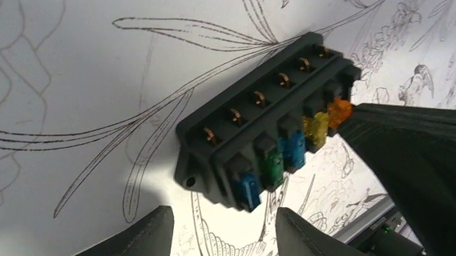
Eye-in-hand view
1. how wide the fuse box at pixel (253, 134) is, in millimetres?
Something like 51 millimetres.
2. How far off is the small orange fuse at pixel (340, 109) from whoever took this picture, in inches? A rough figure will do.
Somewhere near 6 inches.
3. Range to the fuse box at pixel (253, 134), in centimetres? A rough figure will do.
That's 13 centimetres.
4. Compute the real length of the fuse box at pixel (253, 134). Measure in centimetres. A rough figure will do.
Approximately 10 centimetres.
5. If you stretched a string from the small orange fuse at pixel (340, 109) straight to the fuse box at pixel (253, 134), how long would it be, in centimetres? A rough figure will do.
Roughly 5 centimetres.
